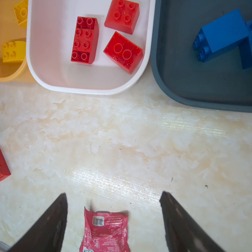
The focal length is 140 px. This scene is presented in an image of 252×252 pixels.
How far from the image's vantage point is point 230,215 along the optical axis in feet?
0.687

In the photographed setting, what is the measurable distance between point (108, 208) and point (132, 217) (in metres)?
0.043

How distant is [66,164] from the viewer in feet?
0.830

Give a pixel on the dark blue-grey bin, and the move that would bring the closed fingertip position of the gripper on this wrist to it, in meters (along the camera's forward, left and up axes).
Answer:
[194,91], offset (0.108, -0.104, 0.092)

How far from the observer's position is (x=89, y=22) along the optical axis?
205 mm

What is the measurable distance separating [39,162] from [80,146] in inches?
3.75

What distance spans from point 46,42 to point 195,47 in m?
0.215

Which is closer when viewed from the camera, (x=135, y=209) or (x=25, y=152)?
(x=135, y=209)

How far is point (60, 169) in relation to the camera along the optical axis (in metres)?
0.256

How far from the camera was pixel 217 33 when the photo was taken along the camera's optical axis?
0.546ft

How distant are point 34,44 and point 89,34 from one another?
78mm

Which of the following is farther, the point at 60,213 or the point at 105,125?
the point at 105,125

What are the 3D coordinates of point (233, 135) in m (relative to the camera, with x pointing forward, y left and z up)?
(0.202, -0.143, -0.011)

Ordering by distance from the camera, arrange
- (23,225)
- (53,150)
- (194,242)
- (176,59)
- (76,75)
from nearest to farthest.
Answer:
(194,242) < (176,59) < (76,75) < (53,150) < (23,225)

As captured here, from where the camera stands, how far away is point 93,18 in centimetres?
20.2

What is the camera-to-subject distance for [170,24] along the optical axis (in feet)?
0.668

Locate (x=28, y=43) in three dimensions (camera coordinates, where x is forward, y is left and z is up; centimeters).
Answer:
(17.3, 13.0, 10.3)

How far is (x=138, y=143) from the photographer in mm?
226
